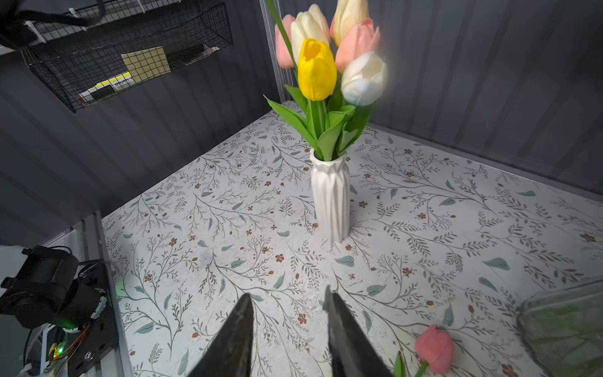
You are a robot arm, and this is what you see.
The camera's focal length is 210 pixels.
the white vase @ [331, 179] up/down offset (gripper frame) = down by 39 mm
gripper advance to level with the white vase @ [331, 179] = 208 mm
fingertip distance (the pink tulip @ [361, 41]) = 179 mm
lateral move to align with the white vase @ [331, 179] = right by 53 mm
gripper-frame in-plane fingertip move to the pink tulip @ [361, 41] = right by 52 mm, then up by 108 mm
